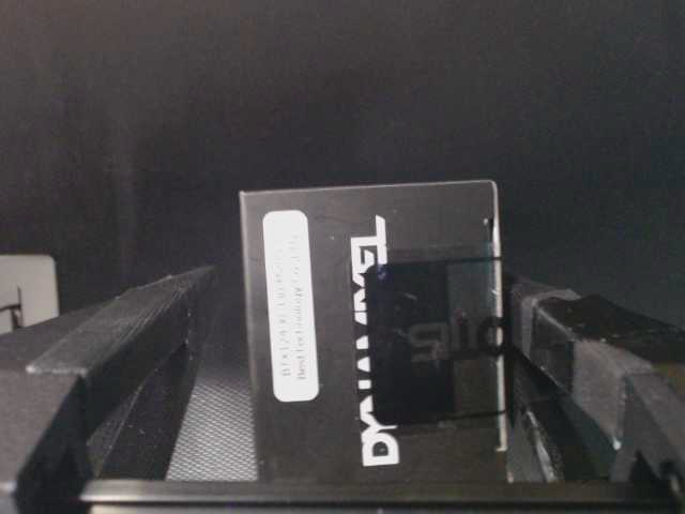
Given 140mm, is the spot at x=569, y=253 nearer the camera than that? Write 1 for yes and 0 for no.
0

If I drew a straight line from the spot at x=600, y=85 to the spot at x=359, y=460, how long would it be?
Approximately 122mm.

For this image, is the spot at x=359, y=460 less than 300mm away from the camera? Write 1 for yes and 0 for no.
1

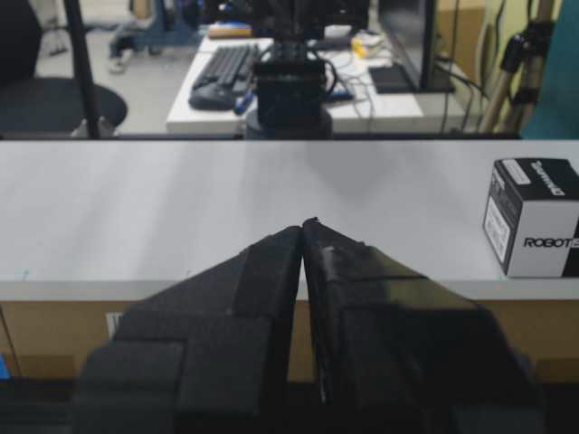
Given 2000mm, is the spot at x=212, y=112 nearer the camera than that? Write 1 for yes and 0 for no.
1

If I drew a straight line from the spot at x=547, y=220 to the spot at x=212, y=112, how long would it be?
Approximately 895mm.

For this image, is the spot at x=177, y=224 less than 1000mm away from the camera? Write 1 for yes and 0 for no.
1

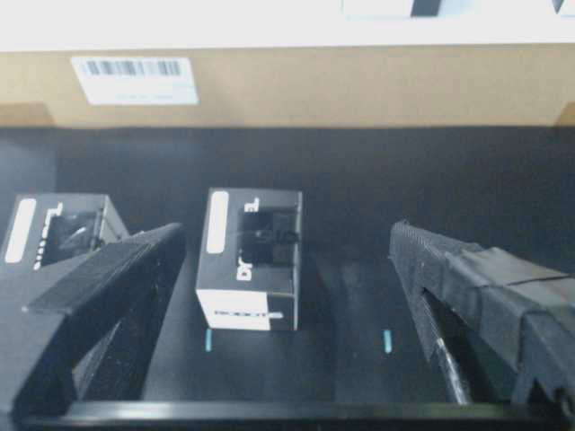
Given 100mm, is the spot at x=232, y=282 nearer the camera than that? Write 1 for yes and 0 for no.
0

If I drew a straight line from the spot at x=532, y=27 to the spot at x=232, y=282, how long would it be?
Approximately 197mm.

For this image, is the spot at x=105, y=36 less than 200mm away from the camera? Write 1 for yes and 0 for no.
0

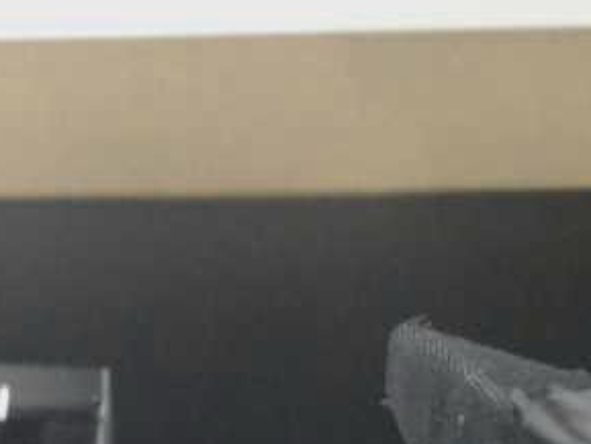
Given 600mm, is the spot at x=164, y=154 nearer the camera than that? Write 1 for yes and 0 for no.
1

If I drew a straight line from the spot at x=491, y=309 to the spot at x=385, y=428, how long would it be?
Approximately 50mm.

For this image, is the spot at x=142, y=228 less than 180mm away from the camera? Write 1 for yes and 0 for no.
0

